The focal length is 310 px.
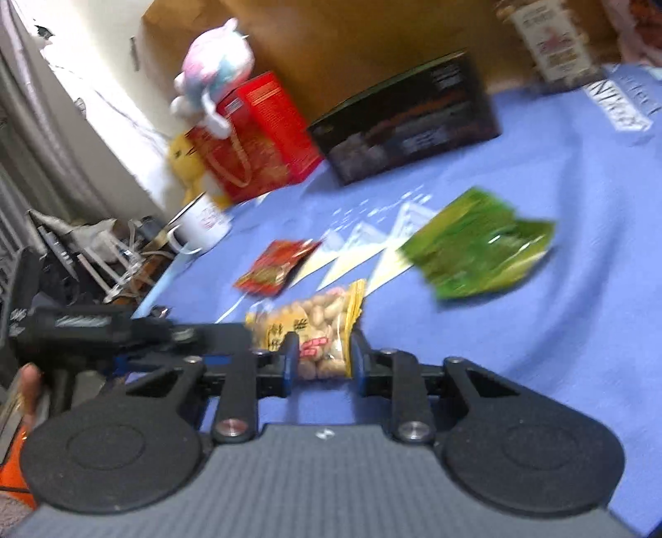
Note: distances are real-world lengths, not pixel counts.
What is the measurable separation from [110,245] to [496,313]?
872 mm

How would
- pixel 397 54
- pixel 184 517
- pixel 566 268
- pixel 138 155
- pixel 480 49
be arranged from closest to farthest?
pixel 184 517 < pixel 566 268 < pixel 480 49 < pixel 397 54 < pixel 138 155

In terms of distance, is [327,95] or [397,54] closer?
[397,54]

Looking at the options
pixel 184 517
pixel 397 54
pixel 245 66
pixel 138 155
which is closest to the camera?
pixel 184 517

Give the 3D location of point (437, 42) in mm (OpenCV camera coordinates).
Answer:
(150, -304, 311)

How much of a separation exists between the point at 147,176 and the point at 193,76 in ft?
1.51

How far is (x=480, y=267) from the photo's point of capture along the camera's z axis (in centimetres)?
13.0

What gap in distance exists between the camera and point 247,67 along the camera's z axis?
1.420ft

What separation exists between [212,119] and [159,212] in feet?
1.50

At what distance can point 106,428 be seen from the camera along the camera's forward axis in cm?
4.8

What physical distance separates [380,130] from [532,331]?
0.721ft

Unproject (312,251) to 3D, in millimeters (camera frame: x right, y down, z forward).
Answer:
(-12, -15, 258)

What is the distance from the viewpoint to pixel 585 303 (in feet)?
0.27

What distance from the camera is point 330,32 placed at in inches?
14.63

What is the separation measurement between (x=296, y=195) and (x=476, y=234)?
0.31m

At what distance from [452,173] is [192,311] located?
305 millimetres

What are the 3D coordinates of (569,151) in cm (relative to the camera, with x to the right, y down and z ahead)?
(16.0, -7.8, 14.5)

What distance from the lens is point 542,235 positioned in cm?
11.5

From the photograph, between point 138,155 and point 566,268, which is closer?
point 566,268

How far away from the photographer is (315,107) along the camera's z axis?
492 millimetres

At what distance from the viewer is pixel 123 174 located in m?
0.71

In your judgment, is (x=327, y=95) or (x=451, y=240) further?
(x=327, y=95)

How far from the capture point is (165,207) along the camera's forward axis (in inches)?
30.49
